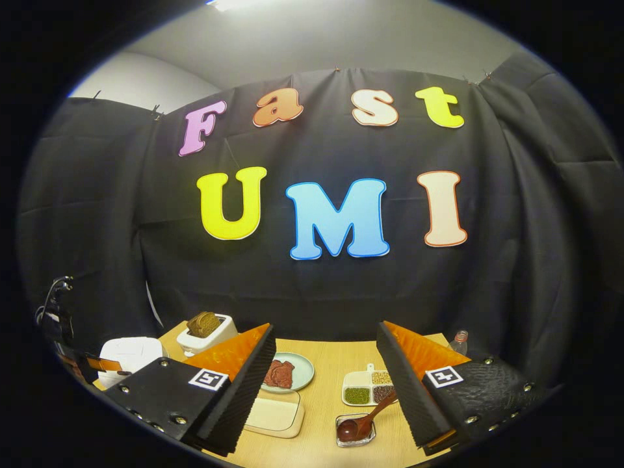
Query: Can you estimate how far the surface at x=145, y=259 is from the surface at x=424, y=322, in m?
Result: About 1.241m
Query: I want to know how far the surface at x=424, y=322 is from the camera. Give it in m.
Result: About 0.646m
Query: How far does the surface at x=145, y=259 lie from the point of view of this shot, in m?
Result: About 0.739m
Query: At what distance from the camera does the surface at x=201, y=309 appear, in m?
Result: About 0.816m
